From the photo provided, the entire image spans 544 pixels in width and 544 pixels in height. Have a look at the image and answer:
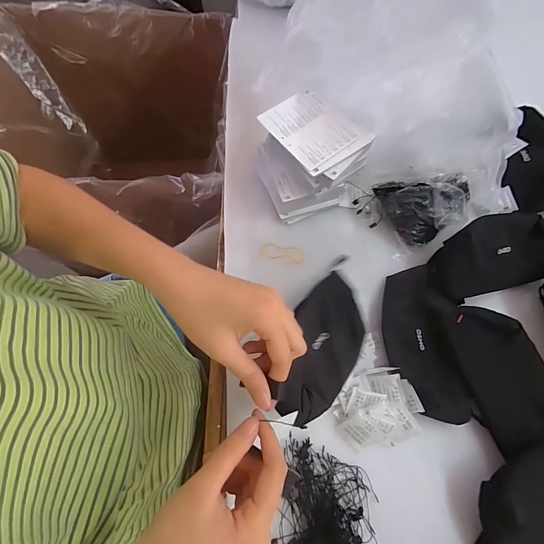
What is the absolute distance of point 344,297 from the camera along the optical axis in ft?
1.270

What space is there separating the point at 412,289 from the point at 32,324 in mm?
407

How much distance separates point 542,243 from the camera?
45.1cm

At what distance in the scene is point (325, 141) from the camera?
15.43 inches

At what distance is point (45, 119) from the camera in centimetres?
82.4

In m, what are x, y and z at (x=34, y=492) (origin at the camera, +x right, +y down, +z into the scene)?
(-0.155, 0.143, 0.210)

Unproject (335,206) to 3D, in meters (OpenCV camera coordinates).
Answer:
(0.093, -0.095, 0.470)

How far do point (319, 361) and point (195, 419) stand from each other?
6.39 inches

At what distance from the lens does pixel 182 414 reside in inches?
14.10

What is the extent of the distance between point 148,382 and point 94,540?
12.9cm

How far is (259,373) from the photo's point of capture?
248 mm

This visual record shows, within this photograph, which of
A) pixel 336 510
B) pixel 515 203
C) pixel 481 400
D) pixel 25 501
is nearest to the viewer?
pixel 25 501

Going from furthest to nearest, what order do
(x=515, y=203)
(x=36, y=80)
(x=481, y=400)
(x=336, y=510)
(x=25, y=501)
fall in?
(x=36, y=80) → (x=515, y=203) → (x=481, y=400) → (x=336, y=510) → (x=25, y=501)

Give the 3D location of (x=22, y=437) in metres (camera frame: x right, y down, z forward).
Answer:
(-0.155, 0.103, 0.202)

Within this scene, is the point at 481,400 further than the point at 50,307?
Yes

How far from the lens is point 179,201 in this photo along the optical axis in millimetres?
695

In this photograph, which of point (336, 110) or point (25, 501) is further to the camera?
point (336, 110)

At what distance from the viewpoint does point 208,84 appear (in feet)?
2.987

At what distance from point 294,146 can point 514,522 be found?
1.489ft

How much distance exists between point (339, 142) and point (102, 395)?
36.2 centimetres

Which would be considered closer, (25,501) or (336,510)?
(25,501)

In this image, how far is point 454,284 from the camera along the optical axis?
415 millimetres

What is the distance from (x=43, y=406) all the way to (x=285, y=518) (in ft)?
0.890
